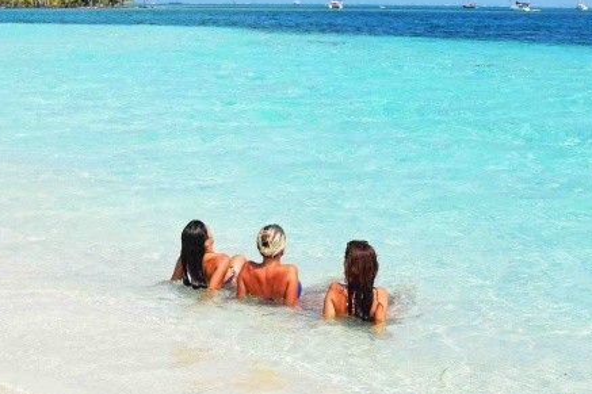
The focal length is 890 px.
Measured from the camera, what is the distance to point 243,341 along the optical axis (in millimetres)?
6025

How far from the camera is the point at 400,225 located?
363 inches

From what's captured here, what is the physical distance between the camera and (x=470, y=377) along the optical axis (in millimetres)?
5639

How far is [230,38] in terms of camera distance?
42984 mm

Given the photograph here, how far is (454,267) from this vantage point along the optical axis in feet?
26.1

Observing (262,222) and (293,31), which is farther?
(293,31)

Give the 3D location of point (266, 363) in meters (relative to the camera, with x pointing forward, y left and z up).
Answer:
(5.66, 0.19, -1.05)

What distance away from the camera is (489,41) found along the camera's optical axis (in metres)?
47.0

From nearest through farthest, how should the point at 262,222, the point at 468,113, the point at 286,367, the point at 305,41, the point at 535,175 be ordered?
the point at 286,367 → the point at 262,222 → the point at 535,175 → the point at 468,113 → the point at 305,41

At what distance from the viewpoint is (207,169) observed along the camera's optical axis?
11.6 m

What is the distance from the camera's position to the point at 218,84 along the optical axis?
21176mm

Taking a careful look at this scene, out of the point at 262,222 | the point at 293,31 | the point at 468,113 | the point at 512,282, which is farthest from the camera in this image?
the point at 293,31

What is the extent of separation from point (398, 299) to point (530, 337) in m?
1.08

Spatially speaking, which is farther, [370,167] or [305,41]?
[305,41]

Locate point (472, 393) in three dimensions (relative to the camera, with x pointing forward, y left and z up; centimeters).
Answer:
(539, -104, -116)

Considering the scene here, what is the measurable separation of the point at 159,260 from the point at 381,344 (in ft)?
8.64

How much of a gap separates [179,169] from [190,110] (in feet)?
17.6

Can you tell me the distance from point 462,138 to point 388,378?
9.14m

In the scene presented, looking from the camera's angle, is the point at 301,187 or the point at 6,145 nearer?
the point at 301,187

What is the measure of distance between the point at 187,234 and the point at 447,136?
8321mm

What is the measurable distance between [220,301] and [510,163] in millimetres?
6787

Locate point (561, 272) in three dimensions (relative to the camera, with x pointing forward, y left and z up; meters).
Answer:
(7.92, -2.30, -0.65)

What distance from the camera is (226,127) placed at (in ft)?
48.7
